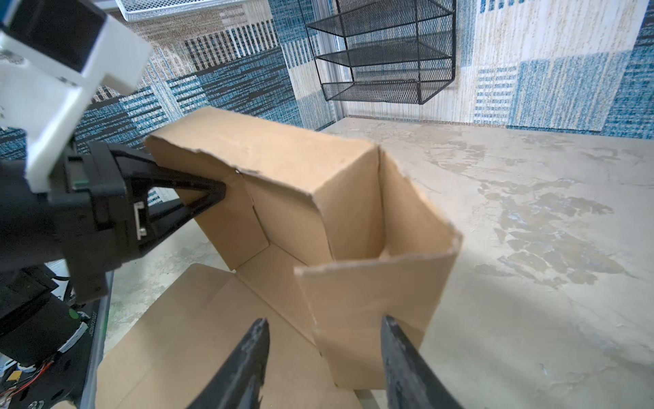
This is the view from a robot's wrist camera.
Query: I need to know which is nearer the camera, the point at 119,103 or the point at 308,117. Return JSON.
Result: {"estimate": "point at 119,103"}
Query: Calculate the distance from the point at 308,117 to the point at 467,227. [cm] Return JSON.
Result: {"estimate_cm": 62.7}
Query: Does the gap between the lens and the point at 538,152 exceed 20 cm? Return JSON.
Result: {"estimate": true}
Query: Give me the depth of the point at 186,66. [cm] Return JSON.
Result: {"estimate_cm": 55.2}
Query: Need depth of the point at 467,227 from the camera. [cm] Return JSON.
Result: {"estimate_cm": 28.6}
